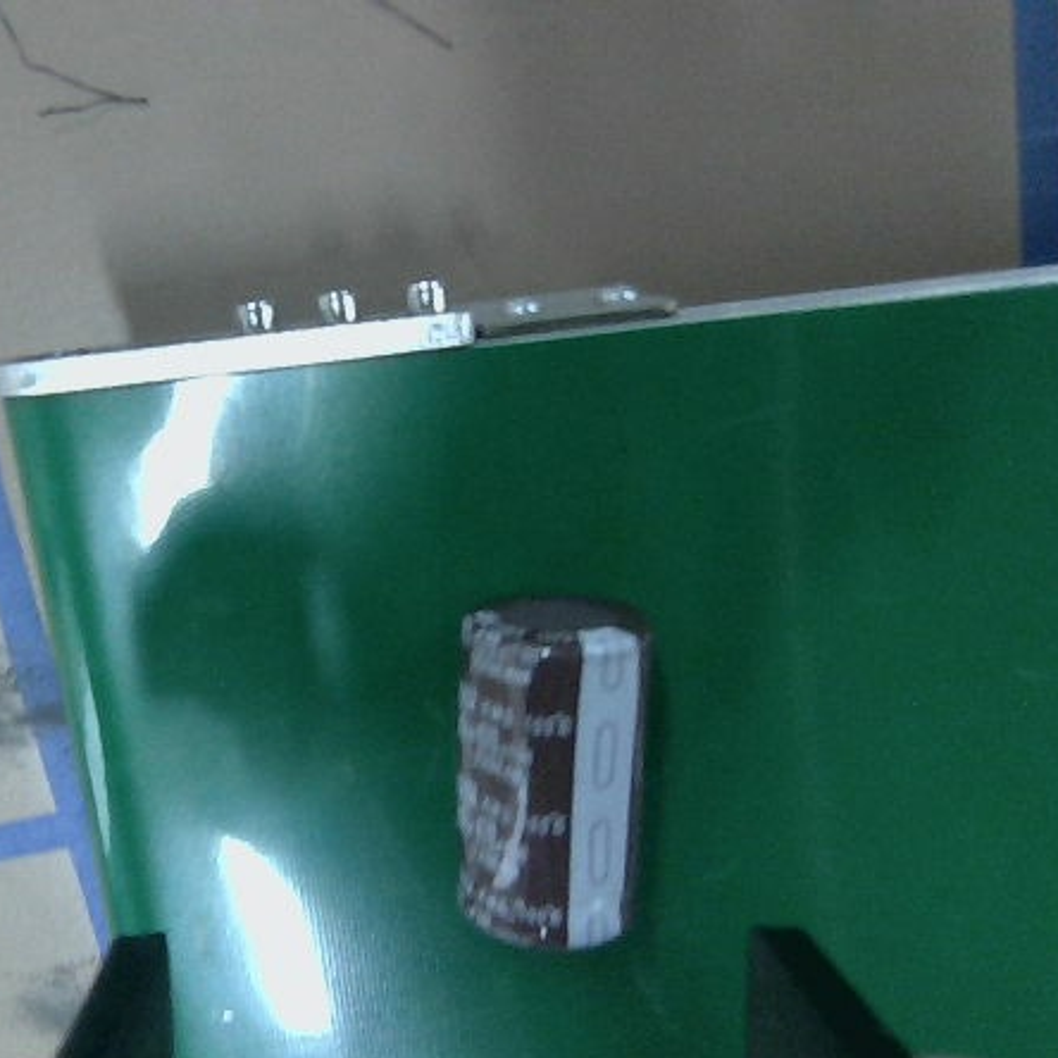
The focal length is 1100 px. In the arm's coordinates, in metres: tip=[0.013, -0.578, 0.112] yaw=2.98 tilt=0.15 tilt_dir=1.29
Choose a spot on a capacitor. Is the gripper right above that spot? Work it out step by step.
Capacitor: at (551, 775)
Spot straight below the gripper: (437, 828)
Gap right in the image ≈ 0.018 m
Gap up in the image ≈ 0.017 m
Image right, in the arm's axes = (cos(yaw), sin(yaw)) = (cos(2.98), sin(2.98)) = (-0.987, 0.161)
Image up, in the arm's axes = (-sin(yaw), cos(yaw)) = (-0.161, -0.987)
Move = gap right * image right + gap up * image up = 0.018 * (-0.987, 0.161) + 0.017 * (-0.161, -0.987) = (-0.021, -0.014) m
Goal = tip + move = (0.013, -0.578) + (-0.021, -0.014) = (-0.008, -0.592) m
Distance to move = sqrt((-0.021)^2 + (-0.014)^2) = 0.025 m
Lined up (within 0.02 m)? 0.025 >= 0.02, so no
